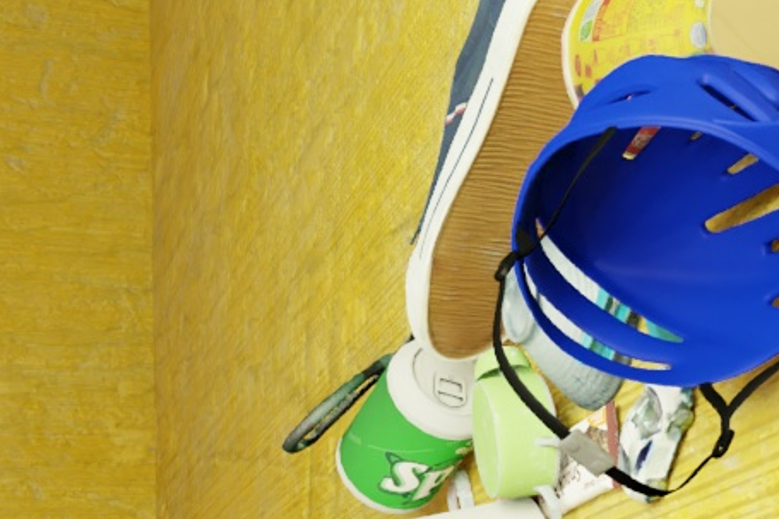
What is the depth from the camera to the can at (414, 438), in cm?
121.0
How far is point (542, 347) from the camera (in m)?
0.98
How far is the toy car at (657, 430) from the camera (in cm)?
90.8
